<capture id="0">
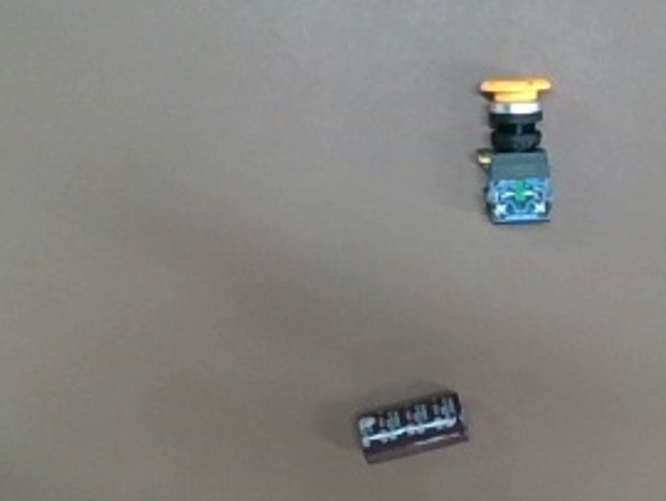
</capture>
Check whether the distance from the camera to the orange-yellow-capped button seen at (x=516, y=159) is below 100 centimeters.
Yes.
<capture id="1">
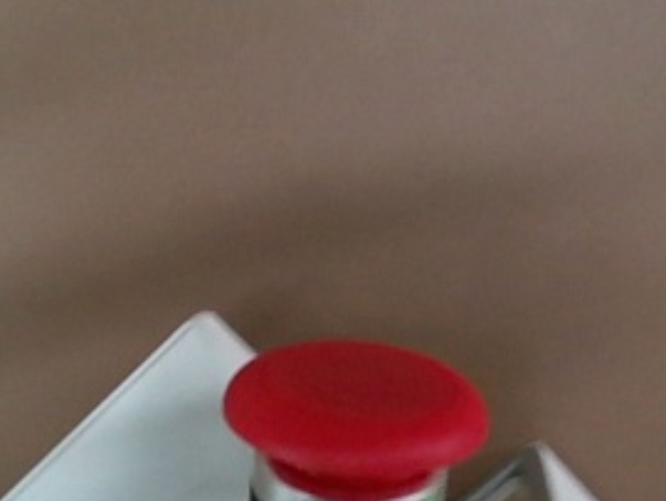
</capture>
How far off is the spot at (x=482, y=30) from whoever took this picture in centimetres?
41.1
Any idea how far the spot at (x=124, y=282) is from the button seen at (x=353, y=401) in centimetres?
33.3
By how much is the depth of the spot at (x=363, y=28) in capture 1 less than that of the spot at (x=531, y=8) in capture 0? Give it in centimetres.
11.7
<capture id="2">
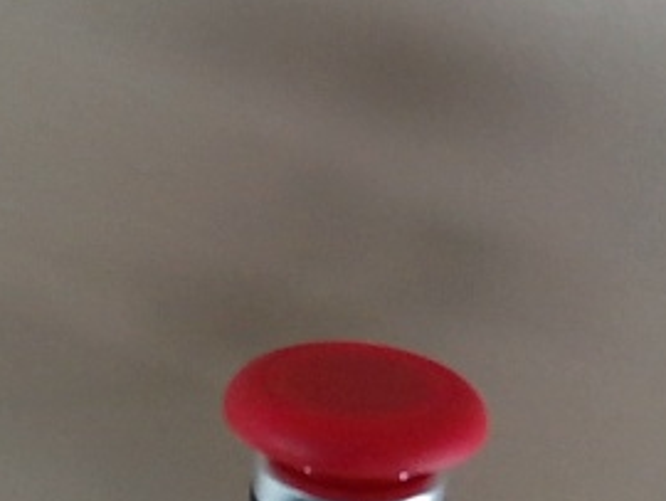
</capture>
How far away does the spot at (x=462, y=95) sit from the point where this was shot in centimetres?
31.0
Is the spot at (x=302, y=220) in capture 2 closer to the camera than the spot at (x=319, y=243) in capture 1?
Yes.
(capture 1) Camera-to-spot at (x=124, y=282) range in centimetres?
45.7
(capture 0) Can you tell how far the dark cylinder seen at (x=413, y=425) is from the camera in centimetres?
55.4
